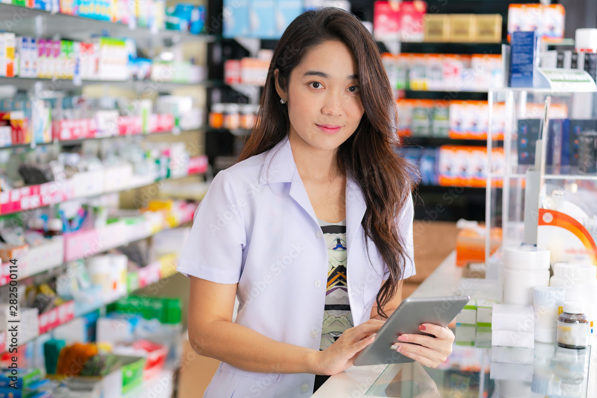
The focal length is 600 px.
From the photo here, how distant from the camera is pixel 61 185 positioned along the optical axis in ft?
9.89

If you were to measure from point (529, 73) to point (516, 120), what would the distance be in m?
0.26

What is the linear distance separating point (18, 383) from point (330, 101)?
2035mm

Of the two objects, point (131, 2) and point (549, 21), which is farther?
point (549, 21)

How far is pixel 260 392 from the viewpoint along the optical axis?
146cm

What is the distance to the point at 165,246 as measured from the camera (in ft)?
14.3

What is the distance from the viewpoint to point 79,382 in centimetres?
301

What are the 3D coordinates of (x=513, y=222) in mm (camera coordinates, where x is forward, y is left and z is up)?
(2389, -852, -92)

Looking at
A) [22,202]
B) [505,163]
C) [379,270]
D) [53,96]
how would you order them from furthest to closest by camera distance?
[53,96] → [22,202] → [505,163] → [379,270]

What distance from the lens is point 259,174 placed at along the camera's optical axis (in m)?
1.52

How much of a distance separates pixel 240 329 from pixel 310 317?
0.20m

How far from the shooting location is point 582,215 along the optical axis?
1.80 m

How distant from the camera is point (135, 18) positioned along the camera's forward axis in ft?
12.1

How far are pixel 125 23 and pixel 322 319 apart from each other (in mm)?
2663

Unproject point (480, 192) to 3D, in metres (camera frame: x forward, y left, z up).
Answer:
(4.95, -1.50, 0.05)

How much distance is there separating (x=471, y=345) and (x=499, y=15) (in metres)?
3.75

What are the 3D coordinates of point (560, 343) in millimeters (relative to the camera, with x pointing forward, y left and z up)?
(1553, -677, -374)

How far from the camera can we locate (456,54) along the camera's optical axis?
4938mm

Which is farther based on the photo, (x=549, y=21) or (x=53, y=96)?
(x=549, y=21)

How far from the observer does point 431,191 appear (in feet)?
16.6

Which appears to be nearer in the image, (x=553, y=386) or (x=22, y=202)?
(x=553, y=386)

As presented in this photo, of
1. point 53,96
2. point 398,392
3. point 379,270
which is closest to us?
point 398,392

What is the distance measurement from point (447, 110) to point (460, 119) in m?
0.14
